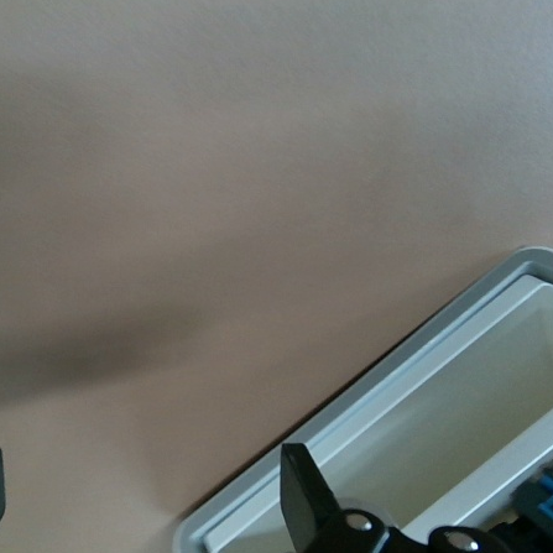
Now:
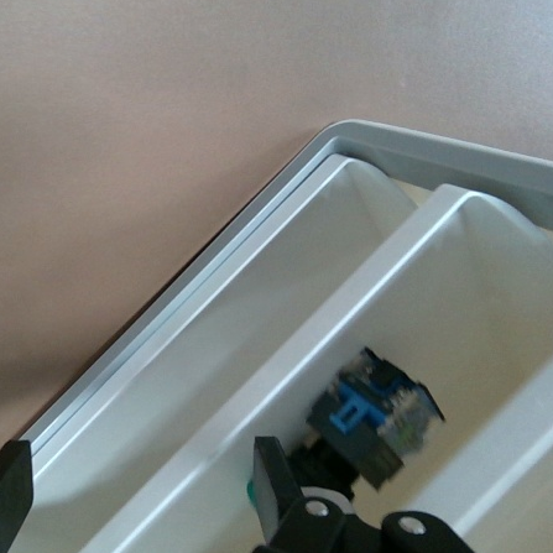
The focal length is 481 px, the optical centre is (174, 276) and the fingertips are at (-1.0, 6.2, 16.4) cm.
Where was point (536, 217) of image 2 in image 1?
out of view
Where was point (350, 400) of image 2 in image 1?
out of view
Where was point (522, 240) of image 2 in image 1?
out of view
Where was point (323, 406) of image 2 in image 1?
[529, 495]
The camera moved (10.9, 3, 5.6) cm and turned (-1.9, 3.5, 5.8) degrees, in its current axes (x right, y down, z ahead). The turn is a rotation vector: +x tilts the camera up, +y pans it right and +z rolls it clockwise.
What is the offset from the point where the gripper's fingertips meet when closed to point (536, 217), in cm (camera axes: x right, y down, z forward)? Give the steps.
Same point in image 1: out of view, so can't triangulate
Depth ≈ 16.8 cm
Right of the camera ≈ 12.8 cm
Down from the camera ≈ -2.1 cm
Offset = (right, down, depth) - fingertips = (12.8, -2.1, 16.8) - (-1.0, 6.2, 16.4) = (13.8, -8.3, 0.4) cm
Between the fingers? no
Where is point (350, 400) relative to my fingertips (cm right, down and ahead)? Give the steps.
Same point in image 1: out of view, so can't triangulate
Depth ≈ 17.8 cm
Right of the camera = (x - centre x) * depth / focal length = (350 - 174) * 17.8 / 481 = 6.5 cm
Down from the camera = (y - centre y) * depth / focal length = (400 - 276) * 17.8 / 481 = 4.6 cm
Offset = (right, down, depth) - fingertips = (6.5, 4.6, 17.8) - (-1.0, 6.2, 16.4) = (7.5, -1.6, 1.4) cm
Between the fingers? no
